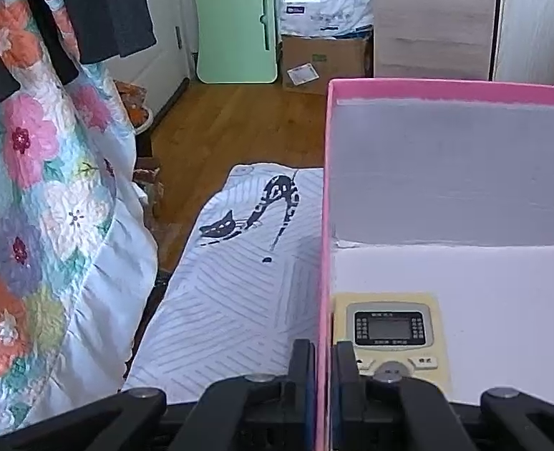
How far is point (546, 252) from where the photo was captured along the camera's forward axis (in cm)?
31.4

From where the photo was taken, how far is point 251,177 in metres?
0.402

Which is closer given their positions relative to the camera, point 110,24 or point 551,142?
point 551,142

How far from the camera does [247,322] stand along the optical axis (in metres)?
0.288

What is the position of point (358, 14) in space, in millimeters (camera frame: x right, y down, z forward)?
(314, -841, 2009)

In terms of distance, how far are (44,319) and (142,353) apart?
2.456 ft

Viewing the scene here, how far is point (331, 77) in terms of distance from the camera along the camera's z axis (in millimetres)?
2174

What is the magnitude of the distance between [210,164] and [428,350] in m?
1.678

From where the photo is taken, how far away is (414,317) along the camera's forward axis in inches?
10.30

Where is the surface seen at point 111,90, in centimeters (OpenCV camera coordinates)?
(-36.1, -29.0, 109.9)

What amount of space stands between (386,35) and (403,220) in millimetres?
1779

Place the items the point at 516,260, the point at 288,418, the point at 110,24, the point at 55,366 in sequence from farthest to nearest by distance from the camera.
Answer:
1. the point at 55,366
2. the point at 110,24
3. the point at 516,260
4. the point at 288,418

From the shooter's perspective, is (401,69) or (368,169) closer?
(368,169)

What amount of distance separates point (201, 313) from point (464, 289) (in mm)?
151

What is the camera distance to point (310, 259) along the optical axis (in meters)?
0.326

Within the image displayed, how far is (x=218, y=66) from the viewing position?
2435mm

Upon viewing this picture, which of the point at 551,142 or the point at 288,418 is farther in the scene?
the point at 551,142

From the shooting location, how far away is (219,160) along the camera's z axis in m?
1.893

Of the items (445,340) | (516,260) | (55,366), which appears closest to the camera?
(445,340)

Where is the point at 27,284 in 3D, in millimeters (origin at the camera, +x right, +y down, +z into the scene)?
(-458, 105, 904)

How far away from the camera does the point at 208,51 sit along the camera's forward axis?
2407mm

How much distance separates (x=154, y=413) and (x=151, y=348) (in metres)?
0.202

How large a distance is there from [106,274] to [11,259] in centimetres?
24.0
